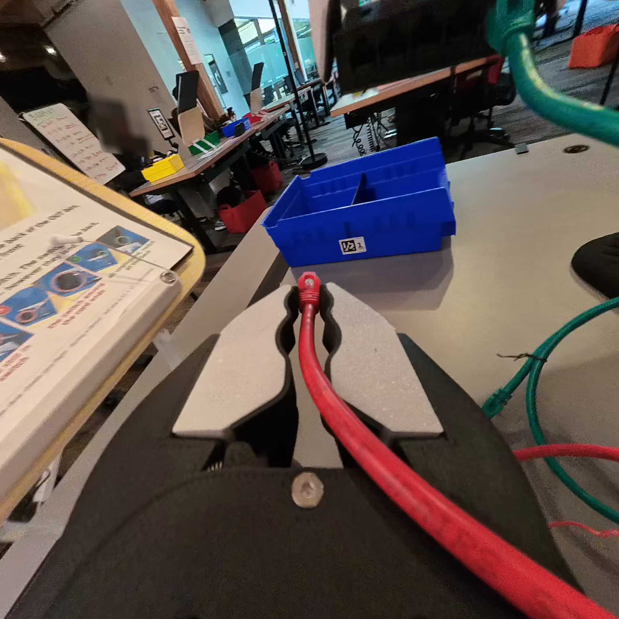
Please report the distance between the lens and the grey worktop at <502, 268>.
About 339 mm.

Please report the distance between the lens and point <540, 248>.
About 340 mm.

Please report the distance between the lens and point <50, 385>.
About 157 mm.

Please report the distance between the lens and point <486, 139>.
About 2132 mm.

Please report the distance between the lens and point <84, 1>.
About 4533 mm.

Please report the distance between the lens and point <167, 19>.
About 3142 mm.

